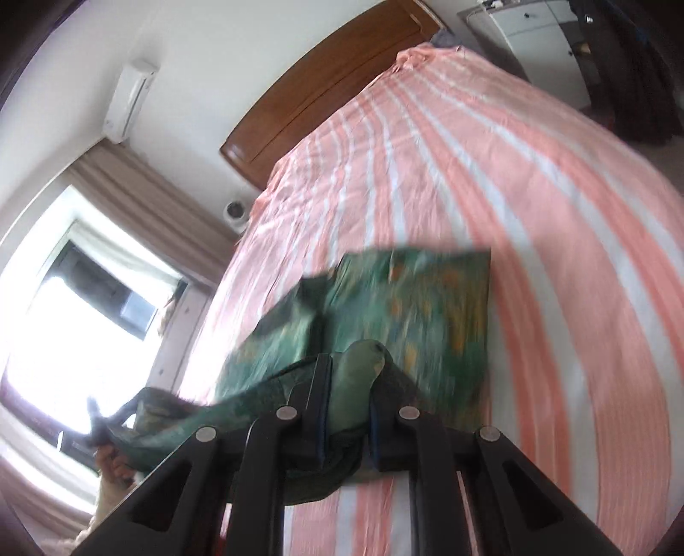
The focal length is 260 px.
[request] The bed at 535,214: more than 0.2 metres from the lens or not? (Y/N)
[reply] Y.
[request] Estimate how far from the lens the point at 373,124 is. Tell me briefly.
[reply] Depth: 1.05 metres.
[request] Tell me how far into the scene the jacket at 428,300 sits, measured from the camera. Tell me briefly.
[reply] Roughly 0.30 metres.
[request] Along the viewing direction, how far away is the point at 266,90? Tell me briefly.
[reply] That's 1.35 metres.
